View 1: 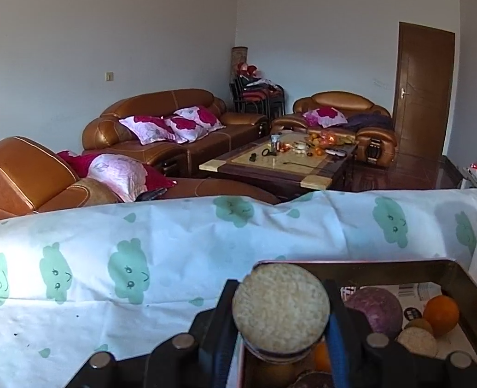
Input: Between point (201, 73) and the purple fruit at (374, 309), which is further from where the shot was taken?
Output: point (201, 73)
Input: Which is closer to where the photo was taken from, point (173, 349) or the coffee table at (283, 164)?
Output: point (173, 349)
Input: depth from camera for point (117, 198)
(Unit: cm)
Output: 111 centimetres
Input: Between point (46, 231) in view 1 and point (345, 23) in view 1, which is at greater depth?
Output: point (345, 23) in view 1
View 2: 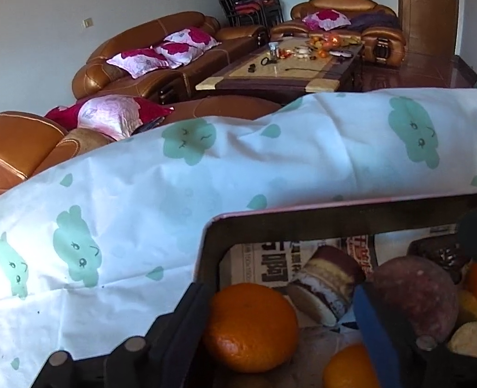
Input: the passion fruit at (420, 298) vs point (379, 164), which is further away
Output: point (379, 164)
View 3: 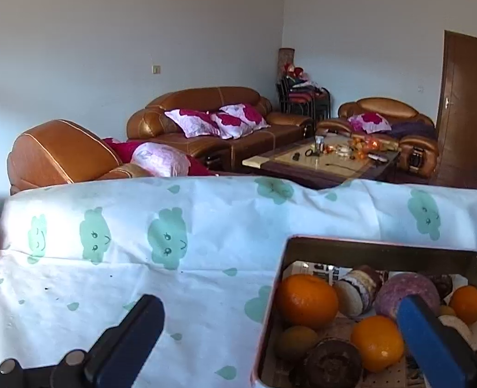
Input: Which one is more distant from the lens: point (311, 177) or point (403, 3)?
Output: point (403, 3)
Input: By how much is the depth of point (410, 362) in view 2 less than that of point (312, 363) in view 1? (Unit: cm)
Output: 12 centimetres
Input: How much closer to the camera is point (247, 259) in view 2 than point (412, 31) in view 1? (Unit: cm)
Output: 294 centimetres
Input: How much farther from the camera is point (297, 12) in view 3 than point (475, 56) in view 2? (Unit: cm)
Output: 176 centimetres
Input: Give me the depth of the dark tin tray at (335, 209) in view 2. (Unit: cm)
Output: 15 centimetres
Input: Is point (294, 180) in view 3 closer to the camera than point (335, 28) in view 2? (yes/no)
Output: yes
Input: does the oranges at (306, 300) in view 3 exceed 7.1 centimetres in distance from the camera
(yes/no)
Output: yes
